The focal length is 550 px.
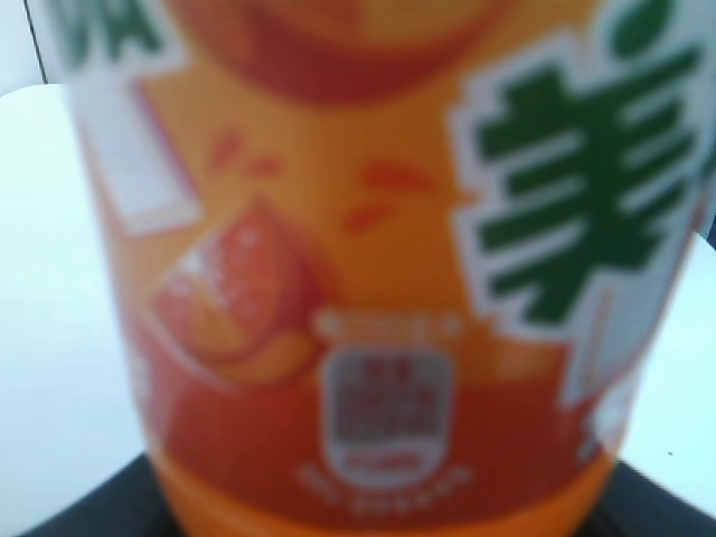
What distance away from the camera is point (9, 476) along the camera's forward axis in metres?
0.176

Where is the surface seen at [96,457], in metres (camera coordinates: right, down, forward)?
(-0.088, 0.068, 0.183)

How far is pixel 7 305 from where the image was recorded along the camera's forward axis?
0.767 ft

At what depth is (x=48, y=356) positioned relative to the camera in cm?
21.6

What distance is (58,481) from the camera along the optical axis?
17.6 cm

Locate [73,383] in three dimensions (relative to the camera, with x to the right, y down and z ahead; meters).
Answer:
(-0.108, 0.049, 0.208)

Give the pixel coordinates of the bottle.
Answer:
(369,270)

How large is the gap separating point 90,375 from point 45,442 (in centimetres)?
3.0

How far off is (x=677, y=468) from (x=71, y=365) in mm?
218

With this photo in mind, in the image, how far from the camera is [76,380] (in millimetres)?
209

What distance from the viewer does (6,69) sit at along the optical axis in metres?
0.405

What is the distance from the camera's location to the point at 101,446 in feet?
0.613

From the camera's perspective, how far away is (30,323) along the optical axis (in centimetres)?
22.8
